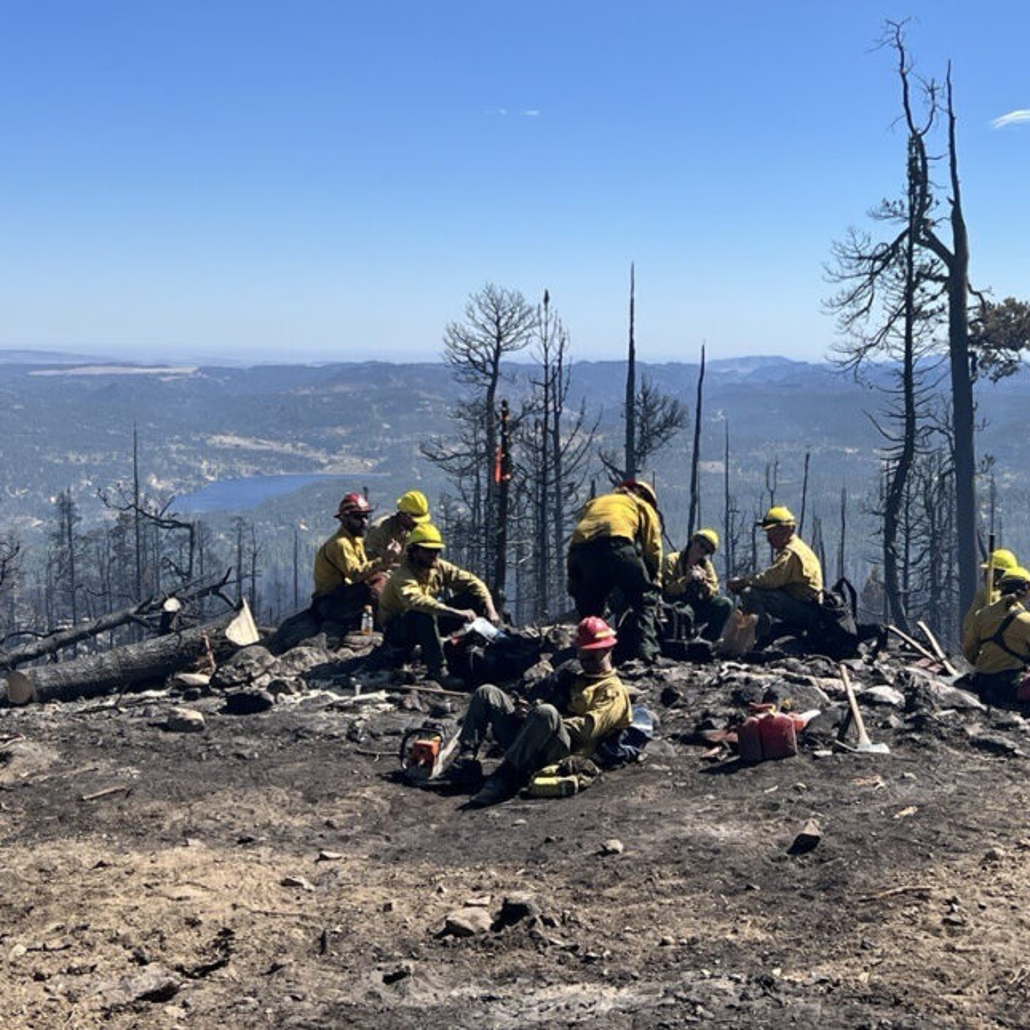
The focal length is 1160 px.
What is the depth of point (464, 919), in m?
6.164
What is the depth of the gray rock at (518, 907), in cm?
623.8
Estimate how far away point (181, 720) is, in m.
10.328
